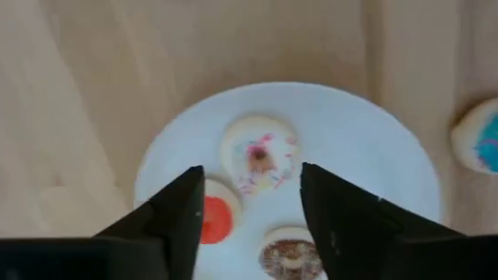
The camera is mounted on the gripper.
1. Straight-line distance, gripper fingertips to the white plate at pixel (382, 158)? (Unit: mm)
Roughly 128 mm.
2. hmm, the brown donut at pixel (292, 258)... left of my hand or right?
Right.
3. Give the up/down error between the gripper's forward axis and the red donut at pixel (218, 218), measured in the wrist camera view. (Unit: mm)
Down 94 mm.
4. How far left or right should I steer the arm to line up with the red donut at pixel (218, 218)? (Unit: mm)
Left 14 mm.
